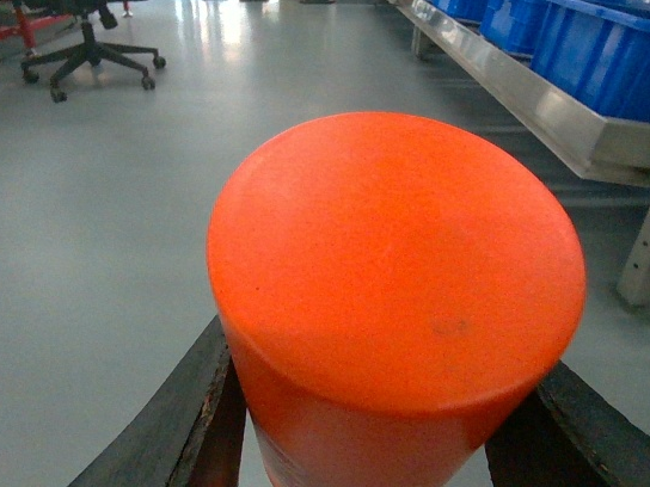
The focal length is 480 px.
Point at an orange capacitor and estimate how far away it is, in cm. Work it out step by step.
Pixel: (394, 295)
Endpoints: (215, 299), (584, 299)
Span in pixels = 584 - 215 = 369 px
True span ≈ 4.8 cm
Depth = focal length × true span / span in pixels = 480 × 4.8 / 369 = 6.2 cm
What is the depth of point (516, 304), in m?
0.061
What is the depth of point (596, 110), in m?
0.838
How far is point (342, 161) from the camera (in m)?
0.067
